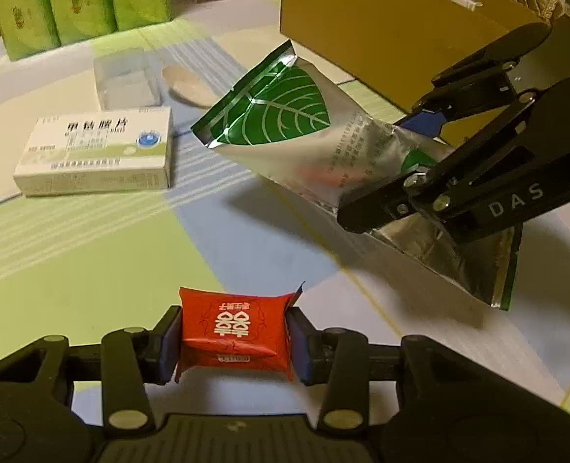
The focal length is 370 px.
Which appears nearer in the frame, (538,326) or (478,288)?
(478,288)

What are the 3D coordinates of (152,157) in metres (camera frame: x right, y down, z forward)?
(-0.090, -0.051, 0.237)

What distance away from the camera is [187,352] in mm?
137

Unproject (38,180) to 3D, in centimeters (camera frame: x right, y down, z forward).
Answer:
(-17.6, -3.7, 21.9)

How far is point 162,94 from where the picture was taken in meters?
0.325

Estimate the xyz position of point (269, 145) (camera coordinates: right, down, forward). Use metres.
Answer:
(-0.007, -0.043, 0.180)

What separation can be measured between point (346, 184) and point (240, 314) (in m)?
0.078

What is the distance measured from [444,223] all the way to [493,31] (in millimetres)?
210

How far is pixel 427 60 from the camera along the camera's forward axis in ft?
0.954

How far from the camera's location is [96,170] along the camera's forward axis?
225mm

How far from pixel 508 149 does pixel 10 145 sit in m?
0.368

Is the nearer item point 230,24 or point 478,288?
point 478,288

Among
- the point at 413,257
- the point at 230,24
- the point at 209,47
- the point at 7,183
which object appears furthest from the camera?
the point at 230,24

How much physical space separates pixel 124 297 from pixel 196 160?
0.125 m

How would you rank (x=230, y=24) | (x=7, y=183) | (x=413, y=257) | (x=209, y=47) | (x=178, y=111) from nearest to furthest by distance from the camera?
(x=413, y=257) → (x=7, y=183) → (x=178, y=111) → (x=209, y=47) → (x=230, y=24)

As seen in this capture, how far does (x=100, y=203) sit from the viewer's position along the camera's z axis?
9.30 inches

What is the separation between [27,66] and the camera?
355 millimetres

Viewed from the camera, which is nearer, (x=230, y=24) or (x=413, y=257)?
(x=413, y=257)

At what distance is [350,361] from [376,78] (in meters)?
0.337

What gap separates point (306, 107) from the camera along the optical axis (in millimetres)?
175

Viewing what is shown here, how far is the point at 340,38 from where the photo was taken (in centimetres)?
36.2

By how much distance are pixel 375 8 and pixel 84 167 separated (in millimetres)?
297

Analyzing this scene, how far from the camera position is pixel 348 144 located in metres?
0.166
